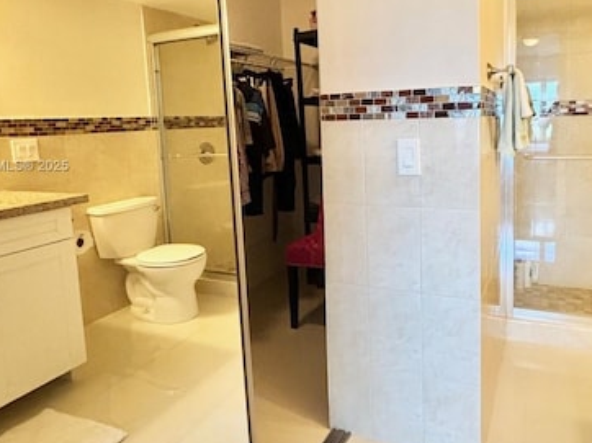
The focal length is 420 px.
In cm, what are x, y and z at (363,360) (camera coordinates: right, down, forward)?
(28, 52, 165)

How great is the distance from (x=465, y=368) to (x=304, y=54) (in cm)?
237

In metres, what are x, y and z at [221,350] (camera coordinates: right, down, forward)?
(-0.20, 0.37, 1.39)

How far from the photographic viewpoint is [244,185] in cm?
239

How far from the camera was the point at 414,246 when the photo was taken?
1.43m

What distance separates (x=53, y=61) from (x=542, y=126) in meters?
2.67

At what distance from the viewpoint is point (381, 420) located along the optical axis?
1.67 m

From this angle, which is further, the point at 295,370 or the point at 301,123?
the point at 301,123

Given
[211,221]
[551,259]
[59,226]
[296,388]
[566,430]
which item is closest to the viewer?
[59,226]

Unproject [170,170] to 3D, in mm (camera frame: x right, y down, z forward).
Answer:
(-332, -154, 1265)

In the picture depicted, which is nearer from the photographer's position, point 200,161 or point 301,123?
point 200,161

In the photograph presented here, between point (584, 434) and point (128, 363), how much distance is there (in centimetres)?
163

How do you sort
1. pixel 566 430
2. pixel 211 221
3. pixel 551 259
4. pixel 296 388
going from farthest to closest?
pixel 551 259 > pixel 296 388 > pixel 566 430 > pixel 211 221

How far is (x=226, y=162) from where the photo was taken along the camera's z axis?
1.09 m

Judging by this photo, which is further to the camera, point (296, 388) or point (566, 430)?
point (296, 388)

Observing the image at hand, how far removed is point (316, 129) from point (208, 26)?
1943 mm

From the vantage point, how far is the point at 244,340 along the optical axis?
118cm

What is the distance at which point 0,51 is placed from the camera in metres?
0.91

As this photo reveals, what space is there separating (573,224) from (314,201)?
183 centimetres

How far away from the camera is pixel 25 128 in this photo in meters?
0.97

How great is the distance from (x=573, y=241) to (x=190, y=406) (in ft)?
8.22

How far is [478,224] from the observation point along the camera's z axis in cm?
130

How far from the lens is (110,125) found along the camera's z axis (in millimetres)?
1136
